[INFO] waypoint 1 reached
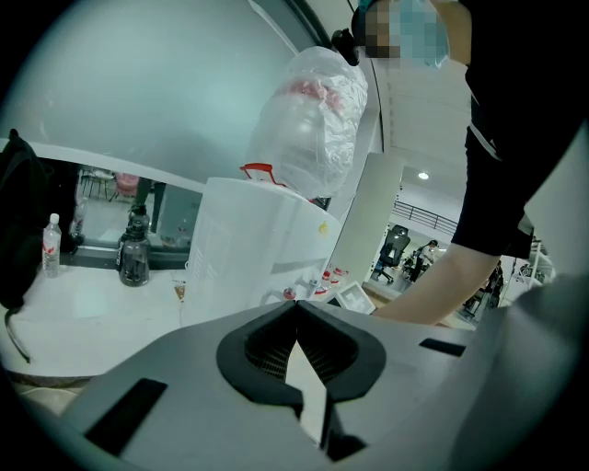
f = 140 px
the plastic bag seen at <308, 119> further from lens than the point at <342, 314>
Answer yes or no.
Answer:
Yes.
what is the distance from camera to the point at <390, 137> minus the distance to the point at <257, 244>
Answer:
206.1cm.
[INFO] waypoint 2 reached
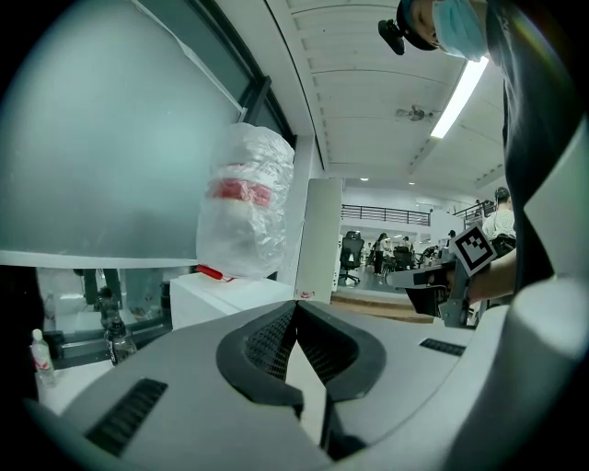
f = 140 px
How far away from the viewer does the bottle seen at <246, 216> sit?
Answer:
32.6cm.
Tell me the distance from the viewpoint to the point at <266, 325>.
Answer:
7.1cm.
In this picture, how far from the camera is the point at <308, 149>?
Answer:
198.4cm.
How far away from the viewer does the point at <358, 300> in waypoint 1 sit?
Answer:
20.7cm.
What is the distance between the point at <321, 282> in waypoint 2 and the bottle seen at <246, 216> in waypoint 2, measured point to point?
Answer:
156.6cm.
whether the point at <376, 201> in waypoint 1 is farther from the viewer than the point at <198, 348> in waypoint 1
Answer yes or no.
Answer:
Yes.
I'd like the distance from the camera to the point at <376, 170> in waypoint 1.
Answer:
146.7cm.
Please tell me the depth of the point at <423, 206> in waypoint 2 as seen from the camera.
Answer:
381.4cm.
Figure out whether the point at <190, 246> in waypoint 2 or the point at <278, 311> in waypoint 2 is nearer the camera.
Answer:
The point at <278, 311> in waypoint 2.
